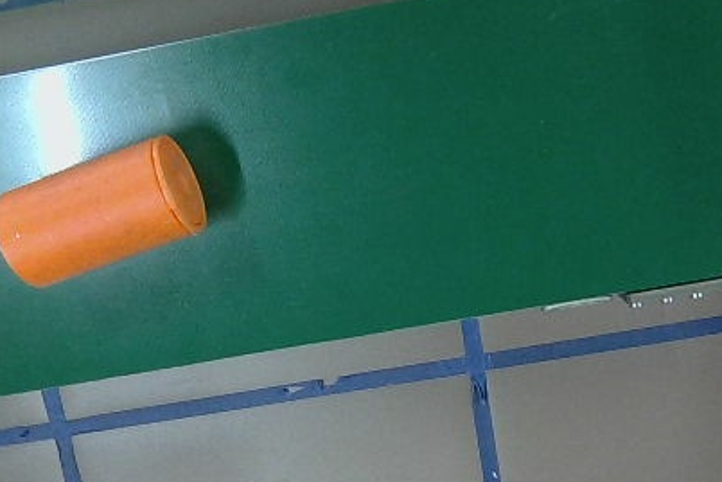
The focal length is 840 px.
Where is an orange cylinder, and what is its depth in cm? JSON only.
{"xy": [128, 202], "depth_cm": 36.2}
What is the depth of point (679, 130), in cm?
37.6
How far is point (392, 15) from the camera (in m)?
0.371
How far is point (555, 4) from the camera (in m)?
0.368
